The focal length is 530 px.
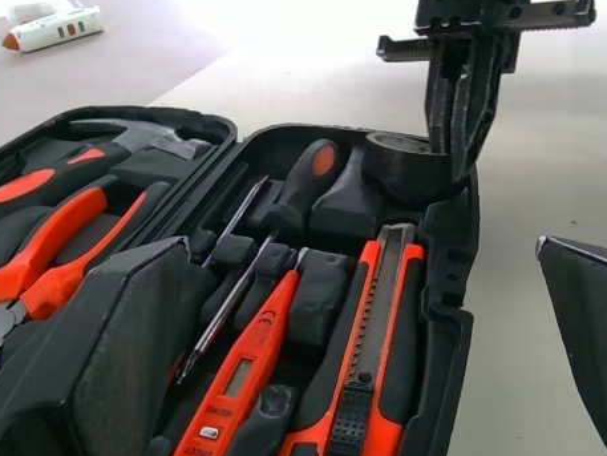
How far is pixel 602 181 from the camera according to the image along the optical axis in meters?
0.32

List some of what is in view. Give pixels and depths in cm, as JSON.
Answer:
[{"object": "knife", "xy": [372, 368], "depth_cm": 19.3}]

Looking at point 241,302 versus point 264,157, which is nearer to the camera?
point 241,302

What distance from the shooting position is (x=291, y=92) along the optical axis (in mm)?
451

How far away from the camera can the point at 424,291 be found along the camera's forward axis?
220 mm

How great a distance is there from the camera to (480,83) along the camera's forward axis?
248mm

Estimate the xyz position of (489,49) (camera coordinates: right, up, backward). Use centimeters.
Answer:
(8.7, 8.4, -24.3)

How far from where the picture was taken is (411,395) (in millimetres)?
186

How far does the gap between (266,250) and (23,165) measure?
17.0 cm

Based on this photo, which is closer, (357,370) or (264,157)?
(357,370)

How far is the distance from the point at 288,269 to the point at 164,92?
296mm

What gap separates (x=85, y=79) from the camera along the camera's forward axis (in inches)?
20.14

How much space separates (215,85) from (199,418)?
1.165 ft

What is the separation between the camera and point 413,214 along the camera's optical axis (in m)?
0.27

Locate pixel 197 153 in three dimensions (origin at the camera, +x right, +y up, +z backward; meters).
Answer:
(-0.066, 0.046, -0.327)

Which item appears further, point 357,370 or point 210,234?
point 210,234

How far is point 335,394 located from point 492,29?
0.18 meters

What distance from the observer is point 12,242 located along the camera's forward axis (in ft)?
0.85
